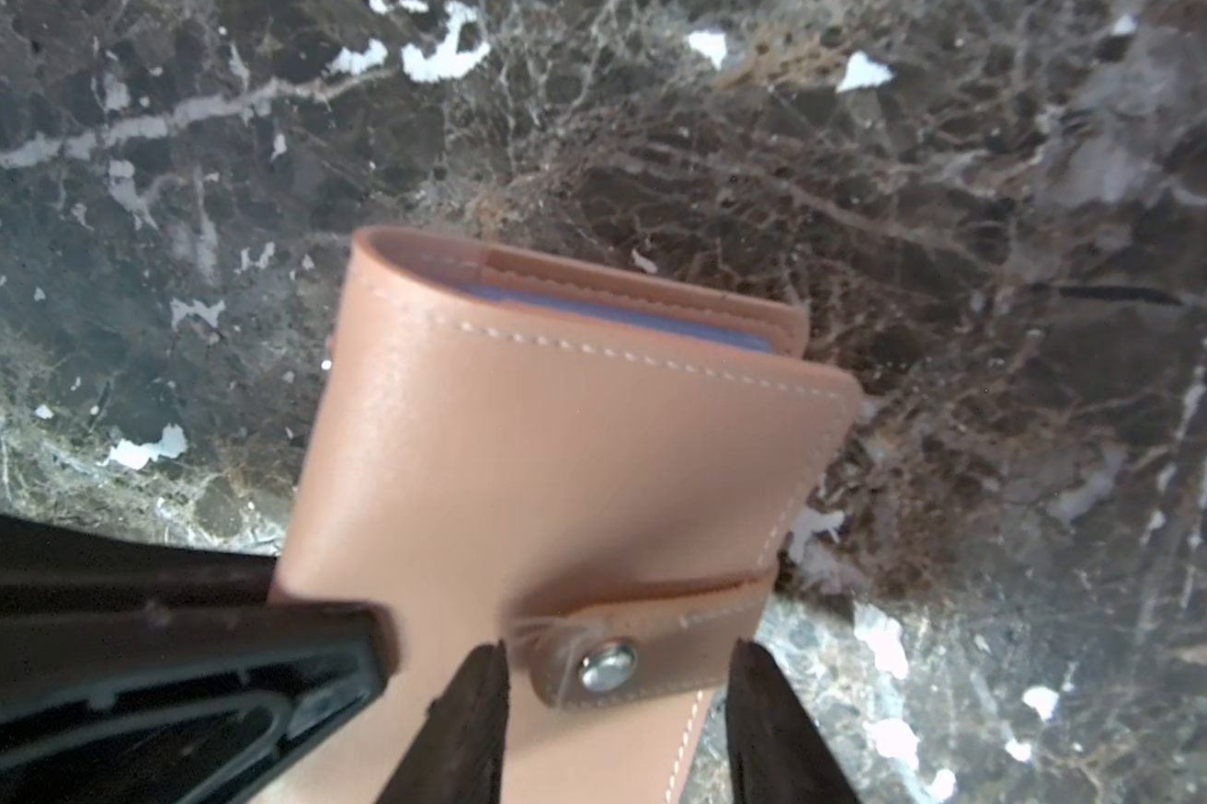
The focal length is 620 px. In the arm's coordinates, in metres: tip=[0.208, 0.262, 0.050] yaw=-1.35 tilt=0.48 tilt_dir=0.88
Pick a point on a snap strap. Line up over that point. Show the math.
Snap strap: at (645, 658)
Where the gripper would land: (613, 673)
Error right in the picture ≈ 0.005 m
Error up in the picture ≈ 0.003 m
Picture right, in the arm's axes = (cos(yaw), sin(yaw)) = (cos(-1.35), sin(-1.35)) = (0.219, -0.976)
Picture up, in the arm's axes = (-sin(yaw), cos(yaw)) = (0.976, 0.219)
Move = error right × picture right + error up × picture up = 0.005 × (0.219, -0.976) + 0.003 × (0.976, 0.219) = (0.004, -0.004) m
Goal = tip + move = (0.208, 0.262) + (0.004, -0.004) = (0.212, 0.258) m
Length of the move = √(0.004² + (-0.004)²) = 0.006 m
Lined up before moving (within 0.02 m)? 0.006 < 0.02, so yes
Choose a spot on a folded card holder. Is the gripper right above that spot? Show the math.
Folded card holder: at (558, 440)
Where the gripper would land: (613, 673)
Error right in the picture ≈ -0.005 m
Error up in the picture ≈ 0.036 m
Picture right, in the arm's axes = (cos(yaw), sin(yaw)) = (cos(-1.35), sin(-1.35)) = (0.219, -0.976)
Picture up, in the arm's axes = (-sin(yaw), cos(yaw)) = (0.976, 0.219)
Move = error right × picture right + error up × picture up = -0.005 × (0.219, -0.976) + 0.036 × (0.976, 0.219) = (0.034, 0.013) m
Goal = tip + move = (0.208, 0.262) + (0.034, 0.013) = (0.242, 0.275) m
Length of the move = √(0.034² + 0.013²) = 0.036 m
Lined up (within 0.02 m)? 0.036 ≥ 0.02, so no
